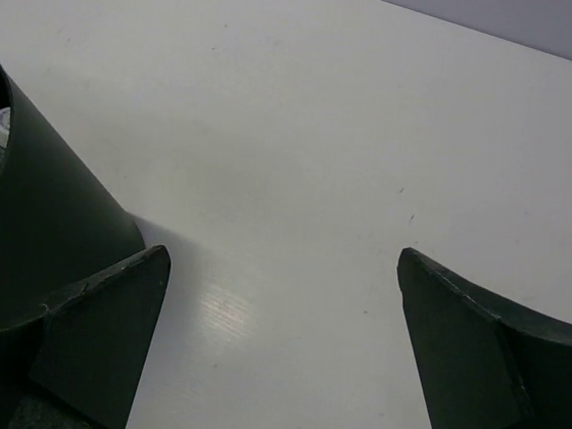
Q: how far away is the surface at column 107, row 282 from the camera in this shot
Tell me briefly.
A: The surface at column 107, row 282 is at a depth of 10.8 cm.
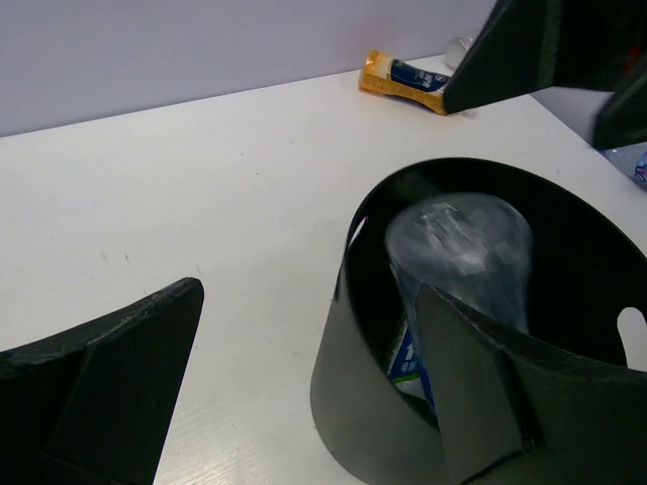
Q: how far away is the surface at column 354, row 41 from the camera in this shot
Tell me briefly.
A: The surface at column 354, row 41 is at a depth of 70.9 cm.
